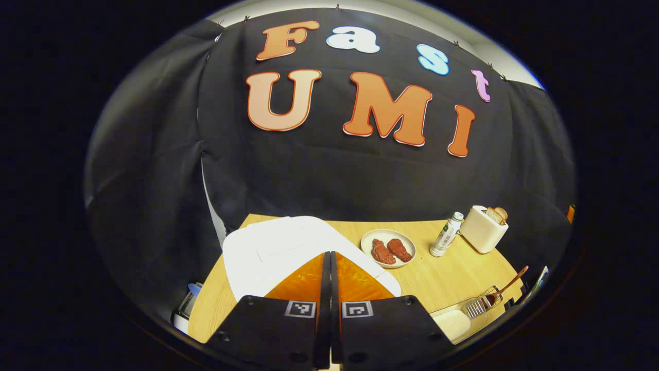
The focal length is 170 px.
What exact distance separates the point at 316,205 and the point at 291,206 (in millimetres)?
116

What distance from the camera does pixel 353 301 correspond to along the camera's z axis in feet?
0.215

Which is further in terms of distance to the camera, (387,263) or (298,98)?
(298,98)

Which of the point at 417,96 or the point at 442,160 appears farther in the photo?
the point at 442,160

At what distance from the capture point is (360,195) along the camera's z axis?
2.164ft

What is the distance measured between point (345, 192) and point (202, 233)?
30.48 inches

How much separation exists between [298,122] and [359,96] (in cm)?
25.1

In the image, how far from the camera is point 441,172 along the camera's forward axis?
0.609m

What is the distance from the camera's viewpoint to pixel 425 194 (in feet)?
2.143

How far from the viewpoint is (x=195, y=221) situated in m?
0.592

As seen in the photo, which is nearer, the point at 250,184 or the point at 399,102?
the point at 399,102

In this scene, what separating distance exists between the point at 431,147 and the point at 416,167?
0.118 meters

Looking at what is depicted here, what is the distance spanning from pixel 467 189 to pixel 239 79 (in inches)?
50.02

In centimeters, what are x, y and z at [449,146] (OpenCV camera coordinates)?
(51.9, -20.5, 56.0)

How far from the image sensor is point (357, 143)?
57.7 centimetres

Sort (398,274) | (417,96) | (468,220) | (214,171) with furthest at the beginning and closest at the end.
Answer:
(214,171) > (468,220) > (417,96) > (398,274)

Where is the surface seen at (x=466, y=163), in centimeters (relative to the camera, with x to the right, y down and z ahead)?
(66.1, -13.2, 59.0)

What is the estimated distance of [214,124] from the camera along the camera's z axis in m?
0.574

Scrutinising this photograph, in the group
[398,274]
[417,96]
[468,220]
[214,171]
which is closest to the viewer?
[398,274]

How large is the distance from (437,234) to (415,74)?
2.483ft

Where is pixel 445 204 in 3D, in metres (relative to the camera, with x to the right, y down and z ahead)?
(0.576, 0.096, 0.677)

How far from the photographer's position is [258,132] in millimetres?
592

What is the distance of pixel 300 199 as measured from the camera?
0.691m
